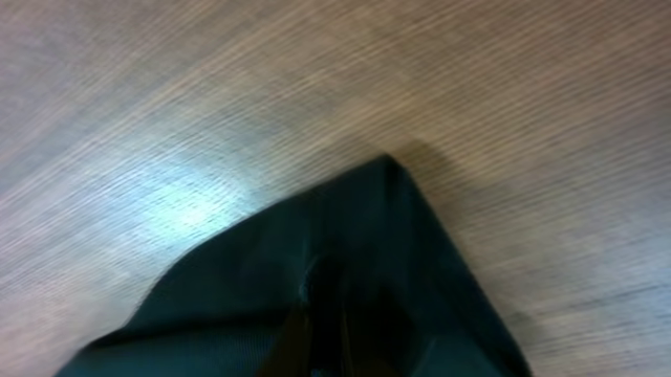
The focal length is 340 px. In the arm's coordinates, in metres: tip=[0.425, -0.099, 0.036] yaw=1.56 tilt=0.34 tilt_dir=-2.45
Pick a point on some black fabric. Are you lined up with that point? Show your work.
Black fabric: at (199, 333)
Going straight down, the gripper lands at: (356, 256)
Gap right in the picture ≈ -0.077 m
Gap up in the picture ≈ -0.049 m
Picture right, in the arm's axes = (cos(yaw), sin(yaw)) = (cos(1.56), sin(1.56)) = (0.011, 1.000)
Picture up, in the arm's axes = (-sin(yaw), cos(yaw)) = (-1.000, 0.011)
Move = gap right × picture right + gap up × picture up = -0.077 × (0.011, 1.000) + (-0.049) × (-1.000, 0.011) = (0.048, -0.078) m
New position = tip + move = (0.425, -0.099) + (0.048, -0.078) = (0.473, -0.177) m
Distance to move = √(0.048² + (-0.078)²) = 0.092 m
Lined up (within 0.02 m)? 0.092 ≥ 0.02, so no
